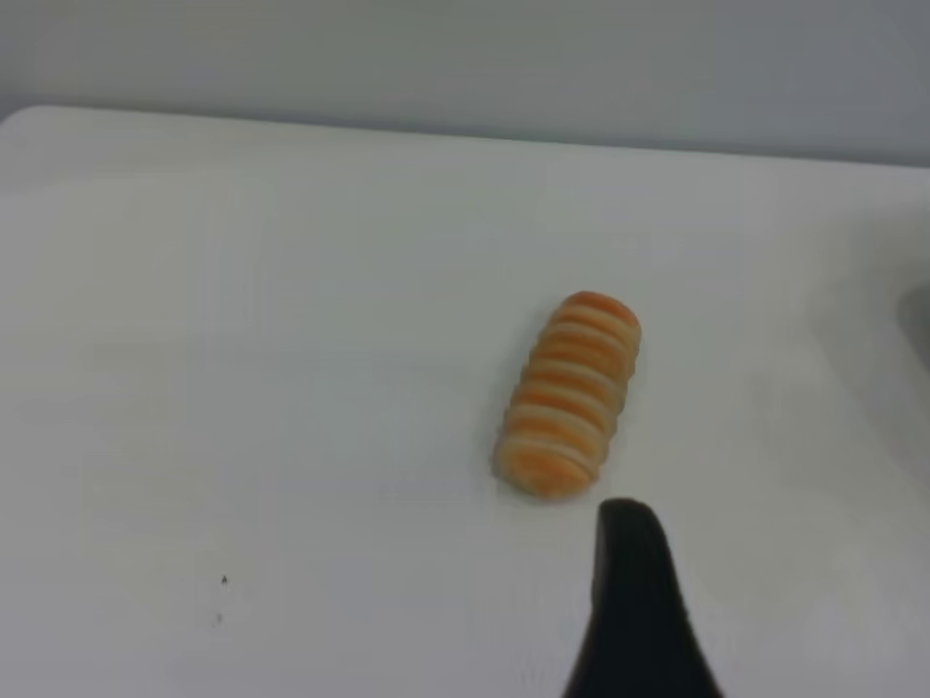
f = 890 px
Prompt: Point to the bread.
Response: column 570, row 394

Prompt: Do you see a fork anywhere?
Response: no

